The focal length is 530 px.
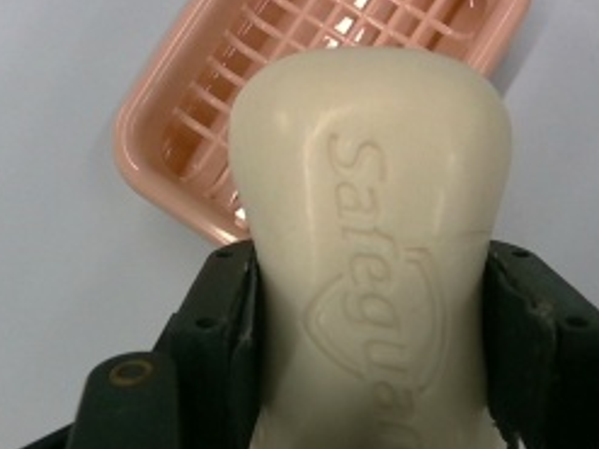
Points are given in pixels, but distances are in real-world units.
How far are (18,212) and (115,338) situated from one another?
5.9 centimetres

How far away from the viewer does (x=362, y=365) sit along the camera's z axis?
0.242 feet

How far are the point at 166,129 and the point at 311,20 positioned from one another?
6.2 centimetres

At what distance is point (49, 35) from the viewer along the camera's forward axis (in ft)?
0.660

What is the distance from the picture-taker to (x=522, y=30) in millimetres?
182

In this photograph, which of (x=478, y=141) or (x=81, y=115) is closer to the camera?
(x=478, y=141)

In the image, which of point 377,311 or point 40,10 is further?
point 40,10

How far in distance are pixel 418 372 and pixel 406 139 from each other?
0.033m

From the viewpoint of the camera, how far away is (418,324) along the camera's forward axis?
0.241 feet

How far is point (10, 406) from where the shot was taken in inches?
7.46

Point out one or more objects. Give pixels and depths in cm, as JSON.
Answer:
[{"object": "dish", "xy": [267, 30], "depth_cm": 18.0}]

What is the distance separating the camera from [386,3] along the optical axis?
7.01 inches

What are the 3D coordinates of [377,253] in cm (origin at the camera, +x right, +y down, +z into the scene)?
(1.1, 0.4, 7.3)

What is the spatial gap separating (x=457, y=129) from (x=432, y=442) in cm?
4.5

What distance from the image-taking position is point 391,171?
0.073 meters

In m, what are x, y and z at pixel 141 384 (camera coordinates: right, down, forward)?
(-0.019, 0.019, 0.064)

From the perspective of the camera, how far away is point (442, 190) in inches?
2.88
